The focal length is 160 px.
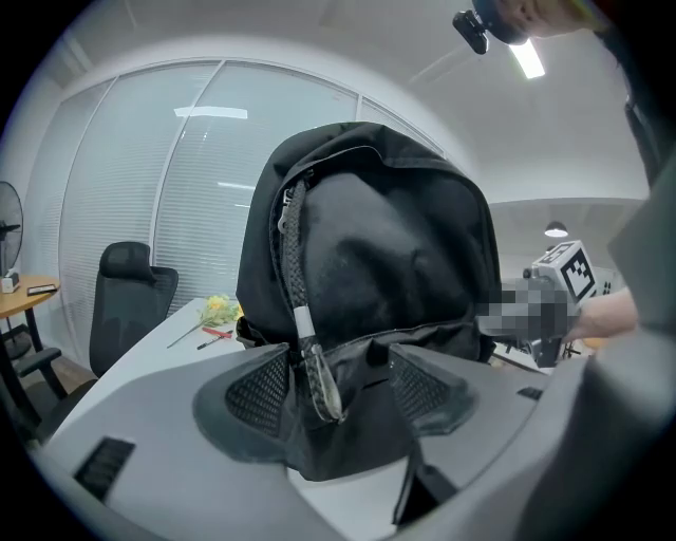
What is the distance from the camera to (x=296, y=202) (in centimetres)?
10.9

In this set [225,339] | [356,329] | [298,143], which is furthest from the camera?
[225,339]

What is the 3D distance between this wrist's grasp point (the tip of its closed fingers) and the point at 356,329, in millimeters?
11

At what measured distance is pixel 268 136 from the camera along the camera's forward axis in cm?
72.1

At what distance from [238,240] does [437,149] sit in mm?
2003

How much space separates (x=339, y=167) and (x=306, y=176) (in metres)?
0.036

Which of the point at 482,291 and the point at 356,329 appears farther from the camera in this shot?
the point at 482,291

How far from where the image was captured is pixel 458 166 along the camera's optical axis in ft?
4.763

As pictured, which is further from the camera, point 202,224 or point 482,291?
point 202,224

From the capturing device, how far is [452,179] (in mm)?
145

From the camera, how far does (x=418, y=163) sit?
0.502 ft

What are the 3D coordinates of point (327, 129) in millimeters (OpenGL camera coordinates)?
(-13, 164, -151)

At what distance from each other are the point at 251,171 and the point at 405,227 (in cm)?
92.5

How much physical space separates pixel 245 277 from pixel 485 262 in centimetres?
26.3

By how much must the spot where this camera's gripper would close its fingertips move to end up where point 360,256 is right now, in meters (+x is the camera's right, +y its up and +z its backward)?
(0.010, 0.065, -0.023)

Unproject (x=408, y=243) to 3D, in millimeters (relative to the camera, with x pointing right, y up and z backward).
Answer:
(64, 24, -141)

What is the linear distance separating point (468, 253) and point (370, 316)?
0.146 m

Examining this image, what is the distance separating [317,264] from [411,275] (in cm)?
8.7

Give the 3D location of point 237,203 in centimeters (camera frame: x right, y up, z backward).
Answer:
(-53.4, 34.6, -71.6)

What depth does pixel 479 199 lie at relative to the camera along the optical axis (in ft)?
0.469

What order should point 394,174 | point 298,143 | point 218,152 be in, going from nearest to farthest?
point 298,143 → point 394,174 → point 218,152

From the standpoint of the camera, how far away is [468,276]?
0.520ft

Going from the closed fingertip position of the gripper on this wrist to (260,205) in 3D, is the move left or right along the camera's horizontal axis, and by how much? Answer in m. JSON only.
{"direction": "left", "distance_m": 0.076}

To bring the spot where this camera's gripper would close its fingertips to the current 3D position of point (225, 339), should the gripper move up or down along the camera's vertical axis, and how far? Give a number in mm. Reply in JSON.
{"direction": "down", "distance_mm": 161}

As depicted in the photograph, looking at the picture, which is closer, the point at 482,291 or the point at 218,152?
the point at 482,291

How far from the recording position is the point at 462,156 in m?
1.469

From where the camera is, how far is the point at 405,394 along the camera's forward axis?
69 millimetres
